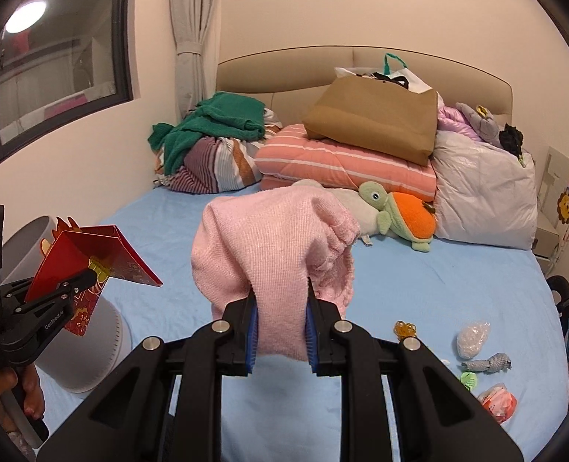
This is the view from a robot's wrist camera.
By my estimate, the spot at [289, 323] is 10.8cm from the camera.
The camera's distance to the spot at [179, 214] comes out to 76.6cm.
The distance between the lens and the spot at [442, 246] is 54.0cm.
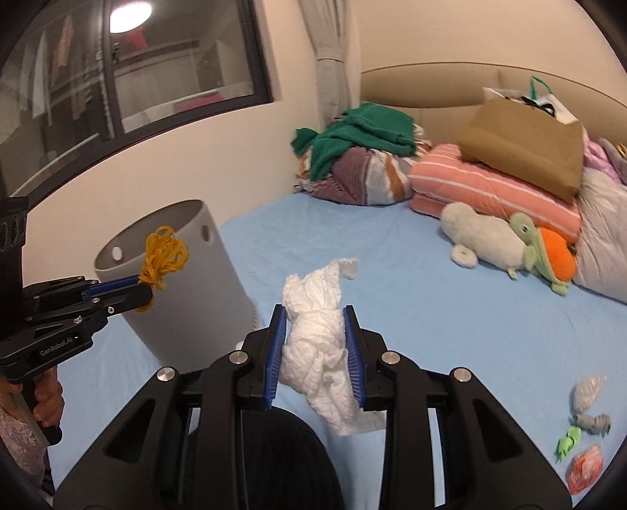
By my estimate, the spot at [402, 434] is 4.4cm from the camera.
The camera's distance to the spot at [122, 186] comes out to 69.4cm.
The distance between the lens and the spot at [241, 273] is 67.3cm.
